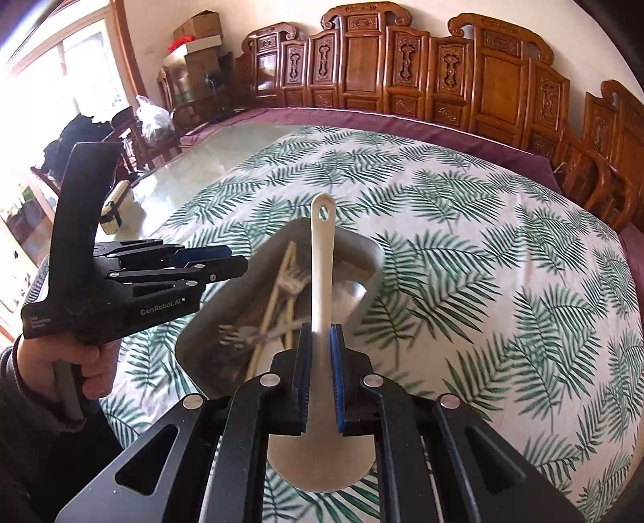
farther one between the white plastic rice spoon at pixel column 322, row 282 and the surface at column 228, row 362 = the surface at column 228, row 362
the surface at column 235, row 358 distance from lens = 9.0 inches
the surface at column 514, row 363 depth from viewpoint = 7.4 inches
lens-to-surface at column 473, row 357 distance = 8.1 inches
3D dist the surface at column 173, row 393 to the white plastic rice spoon at pixel column 322, row 282 = 8.7 inches
farther one between the surface at column 199, row 150 and the surface at column 200, row 336 = the surface at column 199, row 150
